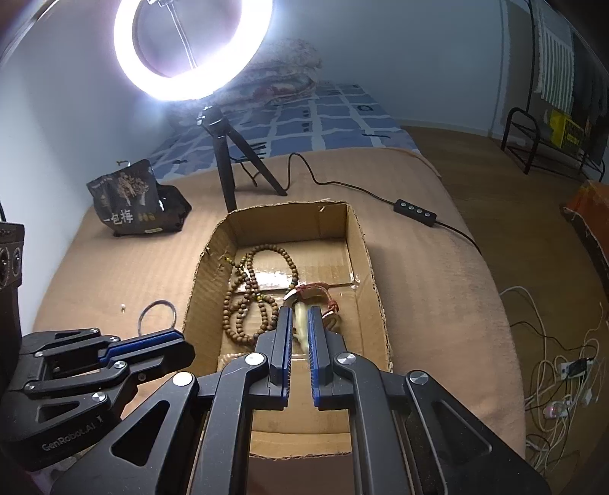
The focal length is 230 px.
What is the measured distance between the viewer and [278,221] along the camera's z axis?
0.299 m

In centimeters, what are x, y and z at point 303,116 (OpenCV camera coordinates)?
(1.5, -48.6, 73.6)

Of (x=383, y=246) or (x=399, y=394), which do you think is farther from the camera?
(x=383, y=246)

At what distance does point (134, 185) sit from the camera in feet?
1.078

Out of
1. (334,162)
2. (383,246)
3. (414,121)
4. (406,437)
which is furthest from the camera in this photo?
(414,121)

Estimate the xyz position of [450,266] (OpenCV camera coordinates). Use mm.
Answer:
(200, 18, 264)

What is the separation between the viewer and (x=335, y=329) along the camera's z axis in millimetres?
233

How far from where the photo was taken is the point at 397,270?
0.274 m

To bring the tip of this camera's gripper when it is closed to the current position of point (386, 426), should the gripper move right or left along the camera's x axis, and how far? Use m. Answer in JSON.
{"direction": "right", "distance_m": 0.022}

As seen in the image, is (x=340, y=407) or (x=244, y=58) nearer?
(x=340, y=407)

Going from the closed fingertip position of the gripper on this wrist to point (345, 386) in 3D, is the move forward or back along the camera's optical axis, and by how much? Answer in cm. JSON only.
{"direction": "back", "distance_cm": 6.1}

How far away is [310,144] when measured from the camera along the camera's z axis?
0.556m

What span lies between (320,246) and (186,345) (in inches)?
8.63

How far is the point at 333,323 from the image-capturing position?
230 millimetres

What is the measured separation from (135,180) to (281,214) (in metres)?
0.276

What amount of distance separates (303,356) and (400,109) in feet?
5.407

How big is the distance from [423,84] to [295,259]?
1.598 meters

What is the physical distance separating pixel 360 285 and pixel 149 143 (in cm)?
107.3

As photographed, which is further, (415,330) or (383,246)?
(383,246)

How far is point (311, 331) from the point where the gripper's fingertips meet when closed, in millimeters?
31

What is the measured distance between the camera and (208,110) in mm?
271

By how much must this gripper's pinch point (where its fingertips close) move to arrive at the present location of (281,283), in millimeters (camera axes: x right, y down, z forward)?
(-23, 0, 146)

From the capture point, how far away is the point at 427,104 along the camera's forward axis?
1195mm

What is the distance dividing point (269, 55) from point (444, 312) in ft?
3.400

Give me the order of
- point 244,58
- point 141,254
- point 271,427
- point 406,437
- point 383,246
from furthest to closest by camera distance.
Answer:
point 141,254 > point 383,246 > point 244,58 > point 271,427 > point 406,437

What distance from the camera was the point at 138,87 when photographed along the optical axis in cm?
22.4

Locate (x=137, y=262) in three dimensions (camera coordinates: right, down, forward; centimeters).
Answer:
(-29.7, 1.7, 35.4)
